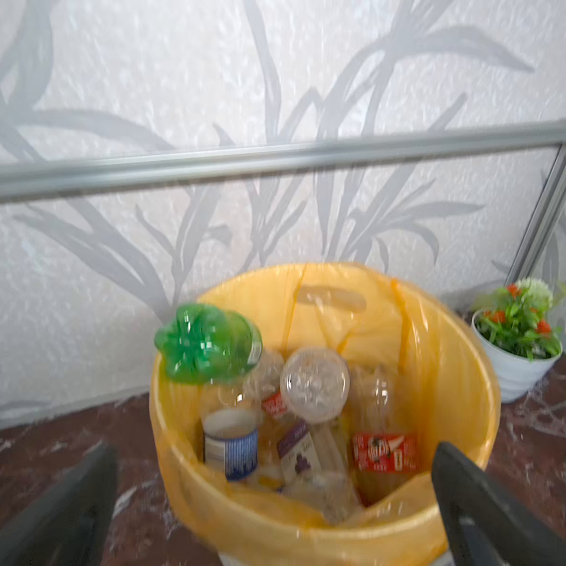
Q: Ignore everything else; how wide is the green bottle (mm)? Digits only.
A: 58
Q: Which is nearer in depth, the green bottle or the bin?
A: green bottle
